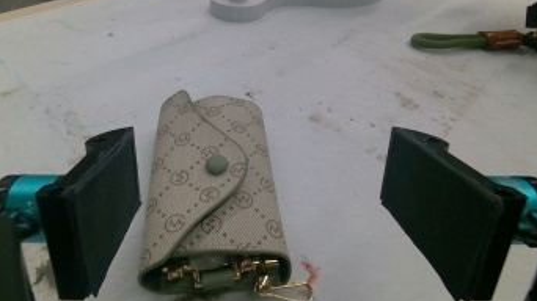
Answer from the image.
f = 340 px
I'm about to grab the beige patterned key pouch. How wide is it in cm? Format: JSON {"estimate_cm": 5.8}
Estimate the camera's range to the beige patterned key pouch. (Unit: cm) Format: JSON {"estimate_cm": 13.7}
